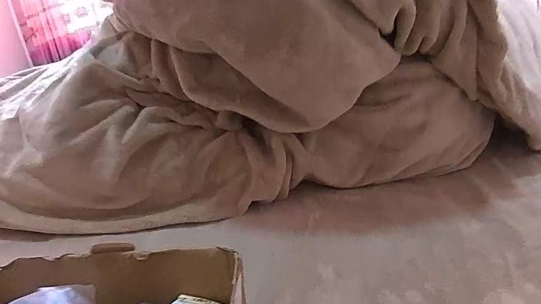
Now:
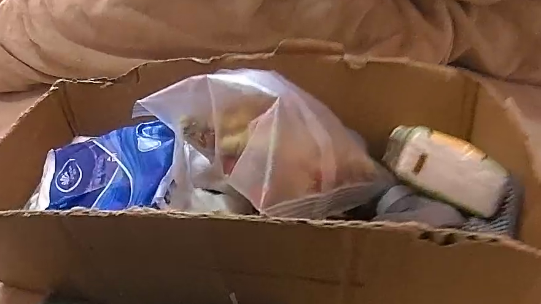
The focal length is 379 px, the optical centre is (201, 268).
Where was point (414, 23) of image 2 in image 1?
[252, 163]
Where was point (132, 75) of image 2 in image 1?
[13, 266]
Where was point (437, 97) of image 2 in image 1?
[206, 270]
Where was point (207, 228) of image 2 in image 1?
out of view
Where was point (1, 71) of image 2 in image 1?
out of view
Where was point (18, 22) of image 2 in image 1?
out of view
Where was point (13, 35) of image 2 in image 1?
out of view
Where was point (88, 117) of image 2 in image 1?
out of view
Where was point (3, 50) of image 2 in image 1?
out of view
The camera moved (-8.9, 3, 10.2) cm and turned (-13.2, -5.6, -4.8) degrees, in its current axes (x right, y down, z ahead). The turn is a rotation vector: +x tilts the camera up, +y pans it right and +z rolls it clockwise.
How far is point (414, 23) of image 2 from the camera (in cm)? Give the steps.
In image 1: (252, 163)
Lens distortion: too large to triangulate
Depth ≈ 25.1 cm
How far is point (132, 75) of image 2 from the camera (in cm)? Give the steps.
In image 1: (13, 266)
Lens distortion: too large to triangulate
Depth ≈ 20.1 cm
